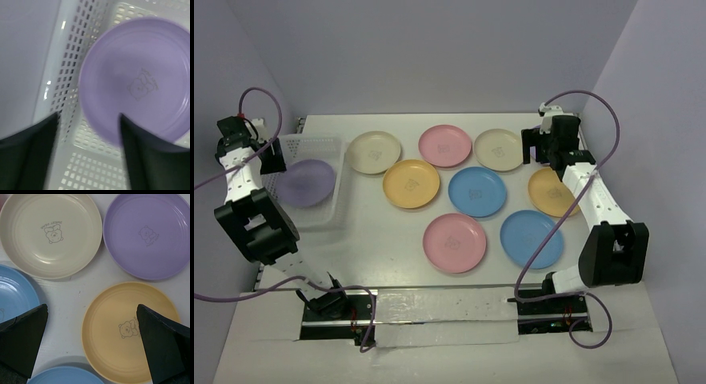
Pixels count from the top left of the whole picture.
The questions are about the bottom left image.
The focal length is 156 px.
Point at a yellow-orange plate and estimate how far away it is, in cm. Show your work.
Pixel: (117, 316)
Opposite edges: (102, 376), (149, 285)
Apparent span = sqrt((149 - 102)^2 + (376 - 285)^2) = 102 px
True span: about 19.6 cm
Distance from the camera = focal length * true span / apparent span = 156 * 19.6 / 102 = 30.0 cm
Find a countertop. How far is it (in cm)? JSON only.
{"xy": [74, 291], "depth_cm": 31.9}
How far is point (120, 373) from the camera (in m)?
0.31
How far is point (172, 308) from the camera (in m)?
0.31
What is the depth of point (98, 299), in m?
0.31
